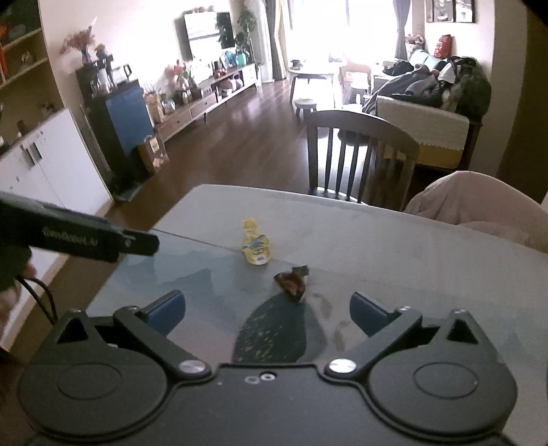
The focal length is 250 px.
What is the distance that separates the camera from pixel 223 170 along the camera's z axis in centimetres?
211.0

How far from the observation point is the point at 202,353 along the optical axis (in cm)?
34.5

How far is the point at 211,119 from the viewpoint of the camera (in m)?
2.989

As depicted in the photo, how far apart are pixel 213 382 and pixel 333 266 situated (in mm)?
395

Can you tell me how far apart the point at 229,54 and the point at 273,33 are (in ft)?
3.304

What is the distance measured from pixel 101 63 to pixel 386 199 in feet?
8.862

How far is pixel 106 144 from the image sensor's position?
1.798 meters

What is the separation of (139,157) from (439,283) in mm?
2365

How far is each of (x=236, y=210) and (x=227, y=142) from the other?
2.166 m

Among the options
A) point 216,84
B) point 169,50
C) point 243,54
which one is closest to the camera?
point 169,50

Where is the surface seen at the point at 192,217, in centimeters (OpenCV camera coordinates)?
(-17.5, -4.1, 55.4)

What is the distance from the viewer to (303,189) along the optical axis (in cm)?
182.7

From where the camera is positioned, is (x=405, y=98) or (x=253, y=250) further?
(x=405, y=98)

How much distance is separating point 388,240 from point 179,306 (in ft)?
1.406

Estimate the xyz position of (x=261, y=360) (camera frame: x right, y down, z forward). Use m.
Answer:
(-0.013, 0.176, 0.331)

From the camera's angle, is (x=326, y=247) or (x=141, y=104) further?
(x=141, y=104)

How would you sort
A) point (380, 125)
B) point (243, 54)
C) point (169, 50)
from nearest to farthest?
point (380, 125)
point (169, 50)
point (243, 54)

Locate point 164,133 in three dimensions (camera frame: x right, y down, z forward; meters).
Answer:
(-1.070, -1.029, 2.267)

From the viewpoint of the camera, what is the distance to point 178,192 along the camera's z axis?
1940mm

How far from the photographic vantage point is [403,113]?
142.3cm

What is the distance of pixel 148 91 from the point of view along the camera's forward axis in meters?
2.223

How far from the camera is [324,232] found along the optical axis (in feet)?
1.576

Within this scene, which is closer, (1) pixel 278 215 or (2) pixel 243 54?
(1) pixel 278 215
